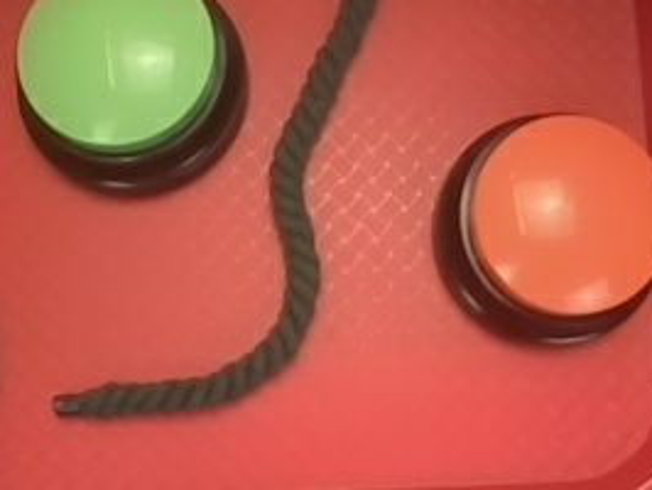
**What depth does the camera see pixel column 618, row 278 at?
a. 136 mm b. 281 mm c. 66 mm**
b.

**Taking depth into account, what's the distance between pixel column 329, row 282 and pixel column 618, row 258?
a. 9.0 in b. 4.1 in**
b.

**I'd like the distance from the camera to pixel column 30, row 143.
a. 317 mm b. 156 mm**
a.

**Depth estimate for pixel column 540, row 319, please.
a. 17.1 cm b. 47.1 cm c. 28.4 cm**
c.

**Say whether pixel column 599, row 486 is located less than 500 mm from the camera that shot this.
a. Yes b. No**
a.

